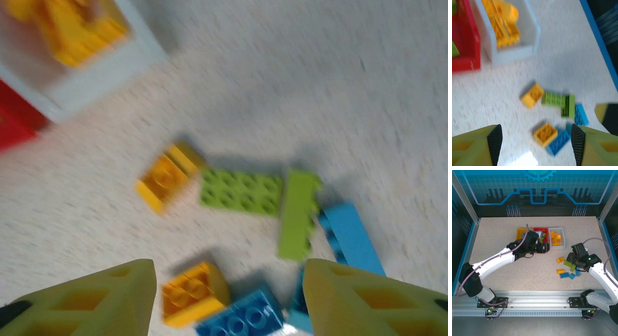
claw alignment to the white bin at 105,66: left 0.10 m, then up 0.05 m
the green plate at 241,191 left or right of hand: right
fingertips → the blue brick at 241,318: 0.14 m
